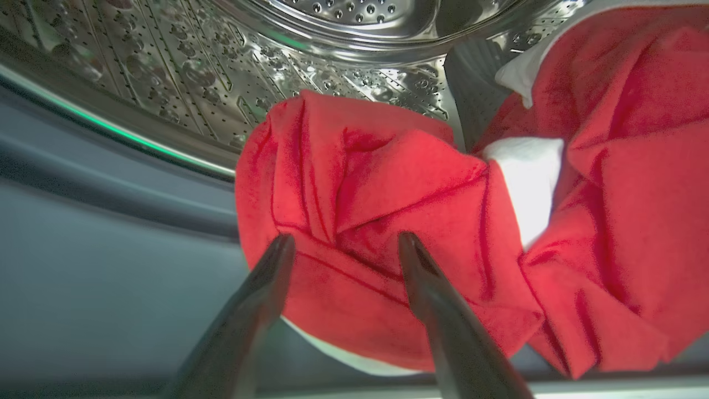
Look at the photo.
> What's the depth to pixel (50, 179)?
4 inches
